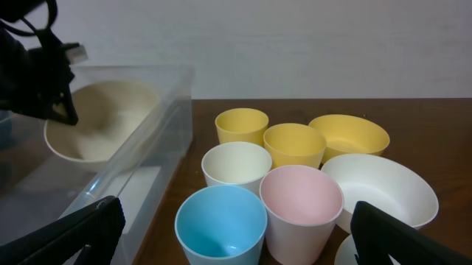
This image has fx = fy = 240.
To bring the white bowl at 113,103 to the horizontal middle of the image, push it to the right.
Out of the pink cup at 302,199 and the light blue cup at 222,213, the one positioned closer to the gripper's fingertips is the light blue cup.
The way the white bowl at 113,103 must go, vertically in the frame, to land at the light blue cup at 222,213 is down.
